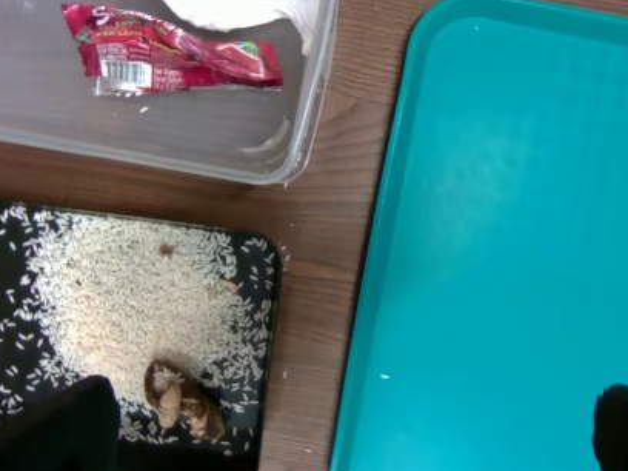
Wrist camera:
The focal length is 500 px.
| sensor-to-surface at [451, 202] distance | 361 mm |
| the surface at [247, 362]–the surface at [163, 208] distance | 130 mm |
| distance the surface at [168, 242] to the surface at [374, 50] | 205 mm |
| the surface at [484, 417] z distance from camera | 373 mm |
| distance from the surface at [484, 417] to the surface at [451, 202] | 167 mm |
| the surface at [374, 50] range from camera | 357 mm |
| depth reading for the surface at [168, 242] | 376 mm |
